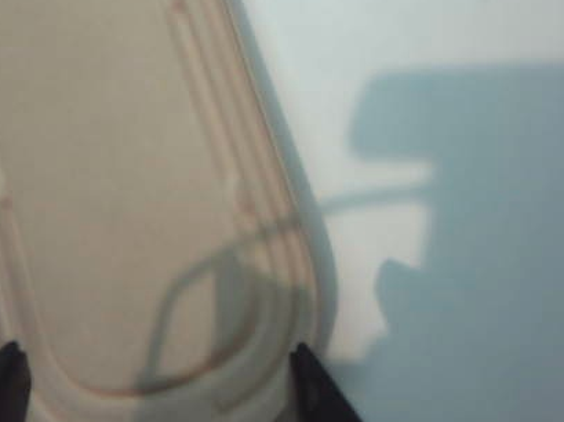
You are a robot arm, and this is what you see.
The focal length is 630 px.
- If the robot turns its camera a little to the right, does the lid move toward the middle of the view?
= no
- If each half of the frame held a separate inventory, which half's inventory, left or right, would contain the lid?
= left
